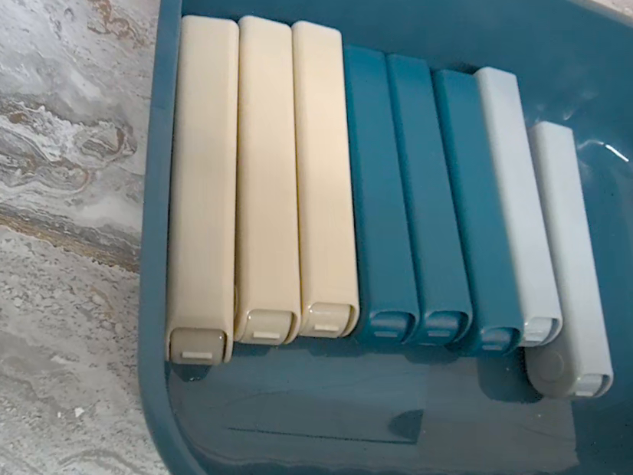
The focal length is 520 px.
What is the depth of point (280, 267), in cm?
21.5
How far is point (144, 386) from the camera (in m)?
0.15
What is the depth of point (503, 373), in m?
0.28
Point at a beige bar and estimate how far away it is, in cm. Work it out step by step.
Pixel: (202, 177)
Edges: (198, 364), (206, 18)
Apparent size = sqrt((206 - 198)**2 + (364 - 18)**2) = 346 px
Physical size ~ 13.9 cm
Distance from the camera = focal length * physical size / apparent size = 520 * 13.9 / 346 = 20.9 cm
